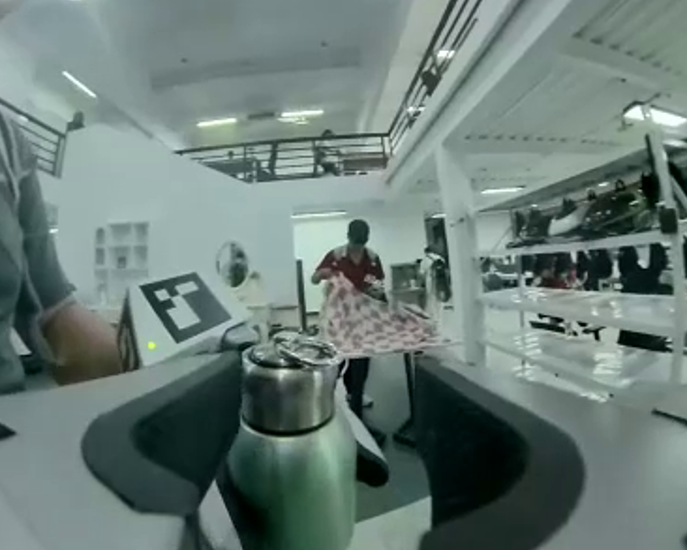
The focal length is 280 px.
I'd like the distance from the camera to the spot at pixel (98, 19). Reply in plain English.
The scene depth at the spot at pixel (98, 19) is 2.50 metres.
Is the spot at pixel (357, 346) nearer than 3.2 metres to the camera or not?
yes
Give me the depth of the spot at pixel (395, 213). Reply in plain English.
Relative to the camera, the spot at pixel (395, 213) sits at a depth of 6.35 metres.
